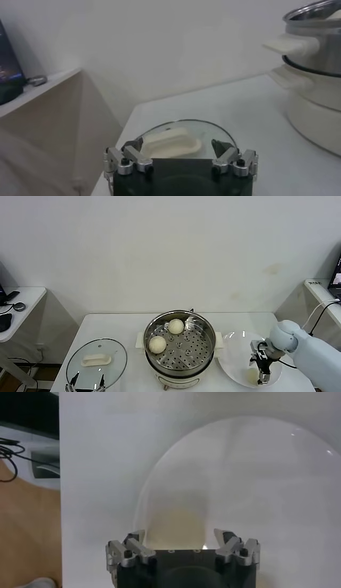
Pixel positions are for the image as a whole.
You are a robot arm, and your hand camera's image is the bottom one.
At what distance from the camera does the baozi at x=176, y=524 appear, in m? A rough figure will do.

It's about 0.25 m away.

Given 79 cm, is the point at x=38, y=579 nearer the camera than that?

No

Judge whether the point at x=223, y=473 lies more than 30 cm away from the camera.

No

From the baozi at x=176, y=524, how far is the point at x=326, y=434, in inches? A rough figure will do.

approx 10 in

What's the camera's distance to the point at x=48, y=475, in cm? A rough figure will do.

78 cm or so.

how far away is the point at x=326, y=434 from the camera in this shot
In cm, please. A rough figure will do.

Somewhere near 26 cm.

